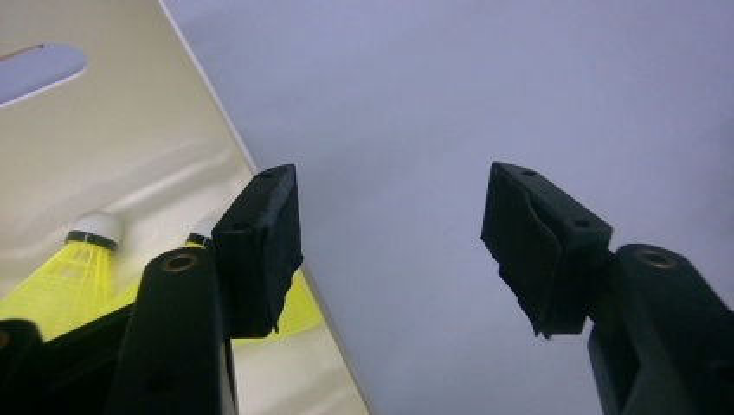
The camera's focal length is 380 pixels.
What's the distance to the point at x=210, y=267 from the camera position?
(A) 73 mm
(B) 116 mm
A
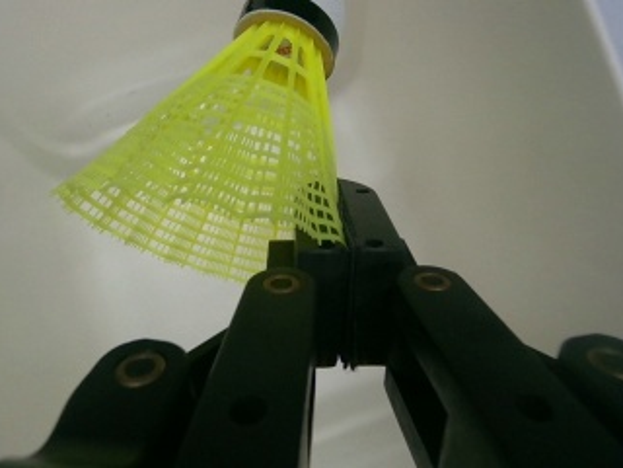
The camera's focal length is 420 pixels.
What's the distance to the point at x=63, y=174 from the camera position?
(A) 220 mm
(B) 129 mm
A
